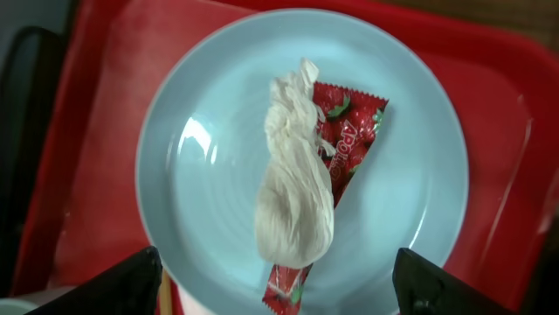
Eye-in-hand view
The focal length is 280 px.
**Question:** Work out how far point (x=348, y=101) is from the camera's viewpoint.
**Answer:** roughly 16.0 cm

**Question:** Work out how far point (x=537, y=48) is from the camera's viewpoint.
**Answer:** roughly 14.2 cm

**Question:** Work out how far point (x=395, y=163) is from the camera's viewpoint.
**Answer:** roughly 16.2 cm

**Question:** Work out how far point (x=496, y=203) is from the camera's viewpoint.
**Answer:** roughly 15.9 cm

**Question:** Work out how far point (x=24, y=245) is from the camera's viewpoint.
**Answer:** roughly 19.7 cm

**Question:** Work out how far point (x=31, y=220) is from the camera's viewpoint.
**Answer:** roughly 19.6 cm

